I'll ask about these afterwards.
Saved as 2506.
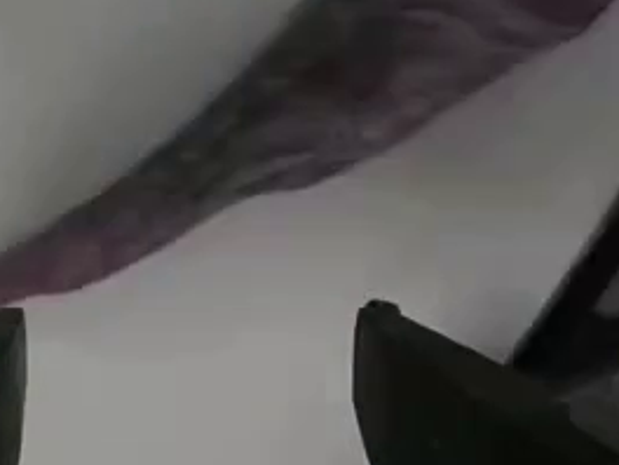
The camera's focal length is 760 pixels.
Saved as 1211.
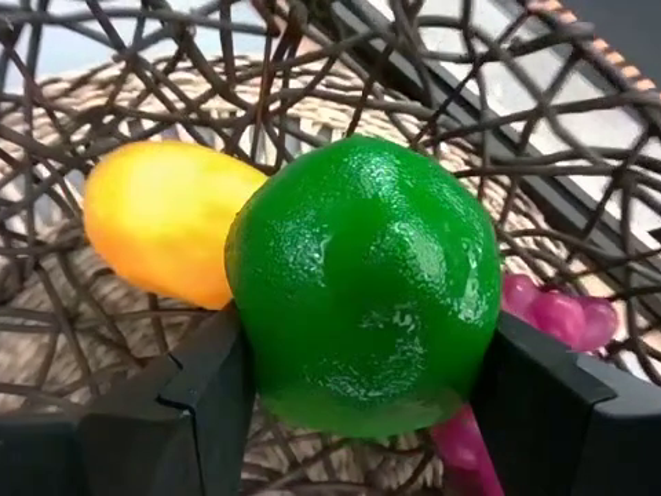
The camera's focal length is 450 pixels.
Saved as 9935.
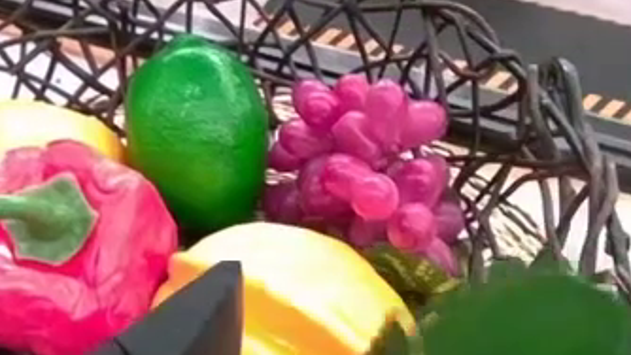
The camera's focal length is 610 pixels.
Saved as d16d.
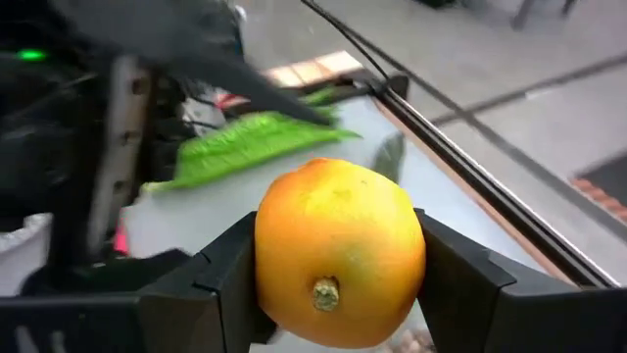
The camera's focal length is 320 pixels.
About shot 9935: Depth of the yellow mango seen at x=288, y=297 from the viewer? 0.196 m
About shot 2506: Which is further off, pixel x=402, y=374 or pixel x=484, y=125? Pixel x=484, y=125
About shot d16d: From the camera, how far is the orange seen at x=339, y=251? 0.074 m
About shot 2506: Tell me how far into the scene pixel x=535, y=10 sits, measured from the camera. 0.158 m
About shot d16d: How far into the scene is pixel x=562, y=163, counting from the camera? 1.588 m
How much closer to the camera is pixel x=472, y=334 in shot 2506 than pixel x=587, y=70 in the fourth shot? 1.965 m
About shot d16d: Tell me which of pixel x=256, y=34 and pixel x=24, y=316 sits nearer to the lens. Pixel x=24, y=316
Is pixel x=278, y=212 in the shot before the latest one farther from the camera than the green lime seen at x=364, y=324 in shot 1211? Yes
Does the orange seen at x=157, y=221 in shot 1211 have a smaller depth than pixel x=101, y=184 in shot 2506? Yes
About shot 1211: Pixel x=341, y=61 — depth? 0.229 m
